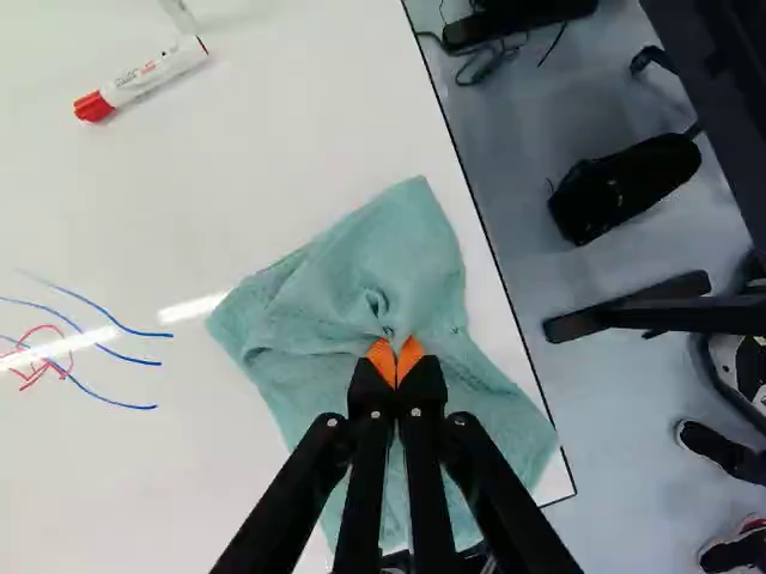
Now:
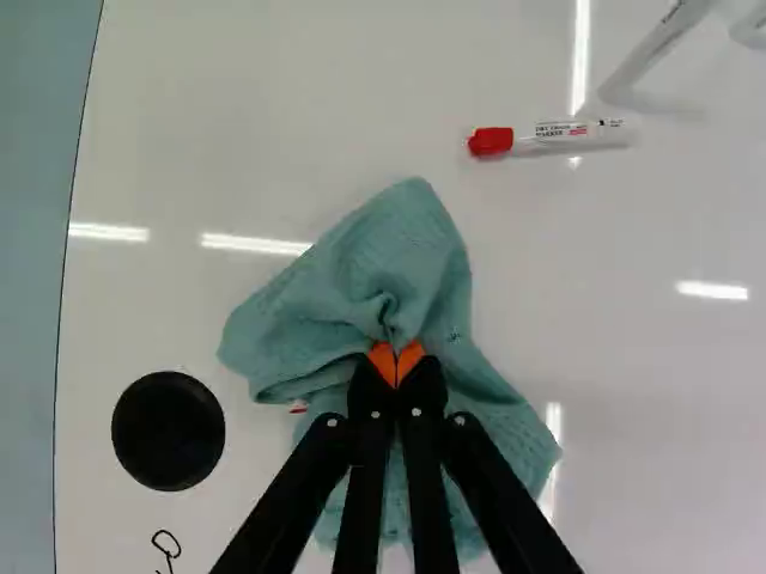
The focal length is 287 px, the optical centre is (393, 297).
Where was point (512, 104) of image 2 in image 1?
[113, 72]
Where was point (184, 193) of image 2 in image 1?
out of view
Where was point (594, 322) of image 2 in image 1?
[232, 219]
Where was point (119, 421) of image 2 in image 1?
out of view
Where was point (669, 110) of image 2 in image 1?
[243, 19]
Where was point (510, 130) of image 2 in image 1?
[98, 93]
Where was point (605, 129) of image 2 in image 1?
[168, 59]
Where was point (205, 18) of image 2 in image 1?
out of view
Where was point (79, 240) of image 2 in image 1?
out of view
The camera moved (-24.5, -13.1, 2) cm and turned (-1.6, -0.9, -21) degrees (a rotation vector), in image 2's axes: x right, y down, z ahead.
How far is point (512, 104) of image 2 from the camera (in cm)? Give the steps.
Same point in image 1: (113, 72)
Lens distortion: too large to triangulate
Estimated depth ≈ 21.8 cm
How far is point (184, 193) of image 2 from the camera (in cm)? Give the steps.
Same point in image 1: out of view, so can't triangulate
Estimated depth ≈ 22.0 cm
